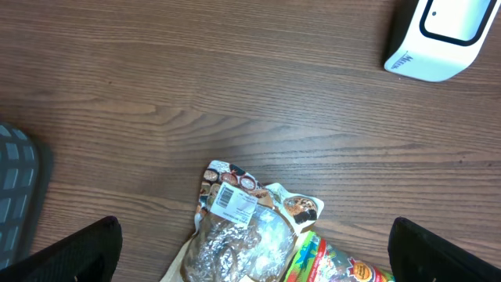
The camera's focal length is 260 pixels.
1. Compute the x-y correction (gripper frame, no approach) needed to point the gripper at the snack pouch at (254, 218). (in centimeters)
Right: 0.3 centimeters, down: 14.4 centimeters.
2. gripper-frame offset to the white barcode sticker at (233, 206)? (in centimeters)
Left: 2.2 centimeters, down: 13.2 centimeters, forward: 16.9 centimeters.
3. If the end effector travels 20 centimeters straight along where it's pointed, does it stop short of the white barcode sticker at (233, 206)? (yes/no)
No.
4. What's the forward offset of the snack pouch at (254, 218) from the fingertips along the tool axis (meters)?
0.161 meters.
